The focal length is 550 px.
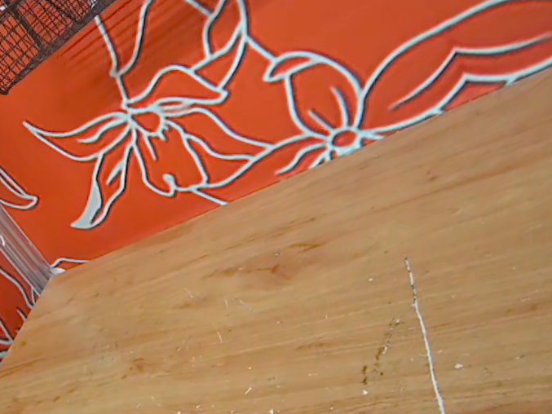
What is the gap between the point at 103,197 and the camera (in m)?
0.780

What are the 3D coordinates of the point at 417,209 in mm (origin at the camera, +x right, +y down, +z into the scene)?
(106, 6, 532)

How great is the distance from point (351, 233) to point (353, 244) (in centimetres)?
1.8

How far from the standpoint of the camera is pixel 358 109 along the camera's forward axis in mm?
679

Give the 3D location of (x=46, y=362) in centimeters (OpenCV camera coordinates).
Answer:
(-28.0, 18.0, 63.4)

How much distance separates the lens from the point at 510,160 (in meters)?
0.528

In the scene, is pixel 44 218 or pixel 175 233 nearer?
pixel 175 233

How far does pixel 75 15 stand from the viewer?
0.618 m

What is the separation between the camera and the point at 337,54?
0.652 metres

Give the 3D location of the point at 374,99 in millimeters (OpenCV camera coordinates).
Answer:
(89, -100, 674)

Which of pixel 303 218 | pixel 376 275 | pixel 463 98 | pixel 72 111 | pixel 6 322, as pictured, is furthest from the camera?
pixel 6 322

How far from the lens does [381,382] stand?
40.2 centimetres

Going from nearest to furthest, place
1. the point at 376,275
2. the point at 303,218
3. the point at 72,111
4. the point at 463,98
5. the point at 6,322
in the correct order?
the point at 376,275
the point at 303,218
the point at 463,98
the point at 72,111
the point at 6,322

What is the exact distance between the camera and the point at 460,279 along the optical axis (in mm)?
448

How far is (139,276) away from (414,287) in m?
0.345

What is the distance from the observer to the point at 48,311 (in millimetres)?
746

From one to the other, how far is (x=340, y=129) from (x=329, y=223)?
0.149m

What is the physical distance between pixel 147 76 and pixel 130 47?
37 millimetres

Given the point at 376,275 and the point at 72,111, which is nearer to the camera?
the point at 376,275

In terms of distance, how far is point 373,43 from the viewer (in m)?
0.644

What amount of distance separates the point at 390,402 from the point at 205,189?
0.427 m

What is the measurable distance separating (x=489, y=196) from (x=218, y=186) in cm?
33.2

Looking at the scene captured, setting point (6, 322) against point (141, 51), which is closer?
point (141, 51)
